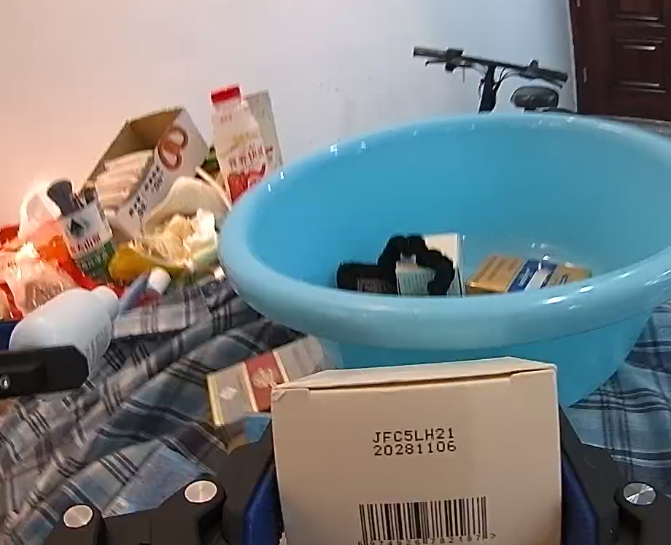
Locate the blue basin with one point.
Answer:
(478, 264)

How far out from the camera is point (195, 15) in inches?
35.71

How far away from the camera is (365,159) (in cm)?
37.2

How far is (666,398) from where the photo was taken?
19.9cm

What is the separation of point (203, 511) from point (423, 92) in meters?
1.770

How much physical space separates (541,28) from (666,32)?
125.0 cm

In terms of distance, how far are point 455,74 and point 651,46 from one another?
2387mm

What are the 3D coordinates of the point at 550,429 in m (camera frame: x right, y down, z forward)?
(0.039, 0.029, 0.072)

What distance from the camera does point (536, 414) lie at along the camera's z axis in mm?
73

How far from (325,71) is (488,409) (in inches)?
52.55

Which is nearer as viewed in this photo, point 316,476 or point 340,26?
point 316,476

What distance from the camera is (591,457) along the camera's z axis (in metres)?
0.074

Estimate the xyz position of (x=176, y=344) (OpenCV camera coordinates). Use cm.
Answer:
(-12.7, 5.5, 33.6)

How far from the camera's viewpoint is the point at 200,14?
91.6cm

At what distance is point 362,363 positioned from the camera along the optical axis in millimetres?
194

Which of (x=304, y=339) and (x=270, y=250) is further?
(x=304, y=339)

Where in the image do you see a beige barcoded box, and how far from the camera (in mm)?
(420,489), 74 mm

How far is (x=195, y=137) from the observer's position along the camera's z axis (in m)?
0.644

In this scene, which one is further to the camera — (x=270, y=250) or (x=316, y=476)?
(x=270, y=250)
